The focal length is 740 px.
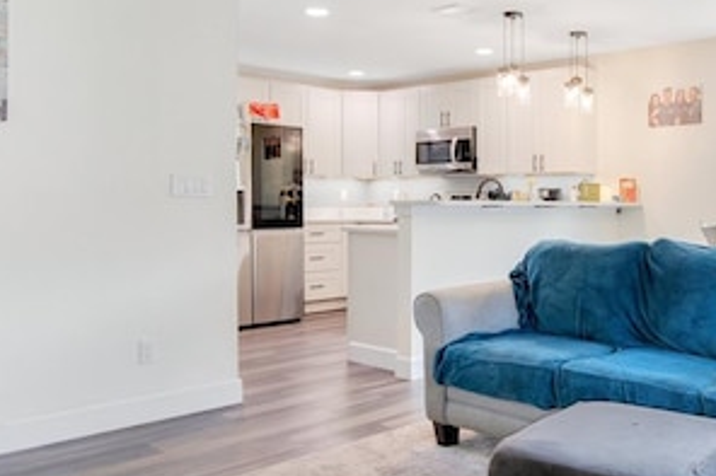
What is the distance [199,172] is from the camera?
430 cm

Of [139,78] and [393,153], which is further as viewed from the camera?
[393,153]

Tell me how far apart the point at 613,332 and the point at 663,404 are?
799 mm

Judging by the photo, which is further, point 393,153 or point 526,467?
point 393,153

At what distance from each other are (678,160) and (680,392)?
3.89 m

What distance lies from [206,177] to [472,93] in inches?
157

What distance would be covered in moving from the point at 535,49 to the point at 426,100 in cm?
191

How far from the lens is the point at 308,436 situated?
3.77 m

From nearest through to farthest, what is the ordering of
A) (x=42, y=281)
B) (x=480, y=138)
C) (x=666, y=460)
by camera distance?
(x=666, y=460) < (x=42, y=281) < (x=480, y=138)

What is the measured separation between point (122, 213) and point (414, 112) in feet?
15.4

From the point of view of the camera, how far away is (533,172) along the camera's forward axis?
709 cm

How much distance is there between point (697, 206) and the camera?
579cm

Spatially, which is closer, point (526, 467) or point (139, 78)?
point (526, 467)

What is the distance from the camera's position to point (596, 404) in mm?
2422

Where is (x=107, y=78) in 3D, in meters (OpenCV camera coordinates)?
(-1.20, -0.81, 4.01)

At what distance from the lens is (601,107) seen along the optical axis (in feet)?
21.4

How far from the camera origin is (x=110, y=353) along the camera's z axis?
4070 millimetres

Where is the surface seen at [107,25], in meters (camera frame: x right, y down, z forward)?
(-1.20, -1.07, 3.99)

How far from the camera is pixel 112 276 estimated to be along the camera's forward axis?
4.06 m

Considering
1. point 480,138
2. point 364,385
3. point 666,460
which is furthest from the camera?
point 480,138

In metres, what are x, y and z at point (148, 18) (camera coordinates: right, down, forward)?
(-1.04, -1.15, 4.11)

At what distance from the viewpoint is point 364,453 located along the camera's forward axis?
11.3 ft

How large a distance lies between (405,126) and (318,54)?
166 cm
